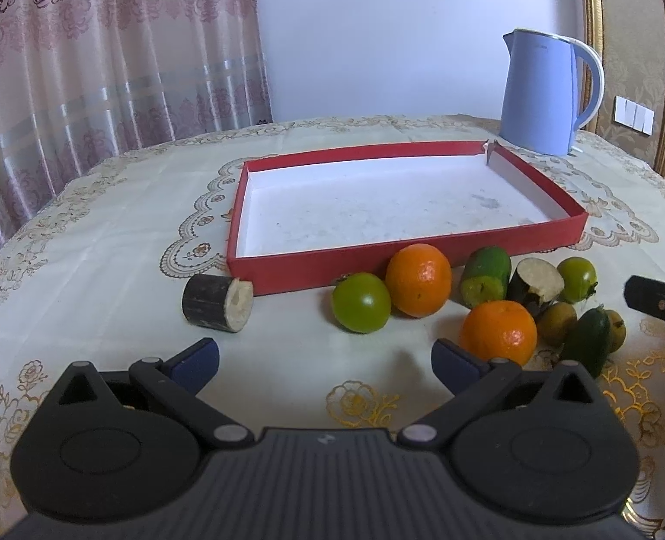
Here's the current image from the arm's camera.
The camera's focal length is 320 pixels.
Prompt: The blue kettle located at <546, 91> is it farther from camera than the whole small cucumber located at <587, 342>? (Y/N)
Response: Y.

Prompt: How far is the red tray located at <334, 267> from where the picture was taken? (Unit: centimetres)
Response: 20.7 cm.

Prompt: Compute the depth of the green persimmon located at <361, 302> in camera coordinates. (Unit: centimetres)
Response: 17.6 cm.

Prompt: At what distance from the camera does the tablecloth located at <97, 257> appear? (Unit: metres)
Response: 0.271 m.

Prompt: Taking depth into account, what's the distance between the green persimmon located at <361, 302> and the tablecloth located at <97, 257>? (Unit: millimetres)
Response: 280 mm.

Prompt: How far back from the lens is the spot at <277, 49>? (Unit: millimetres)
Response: 1064 mm.

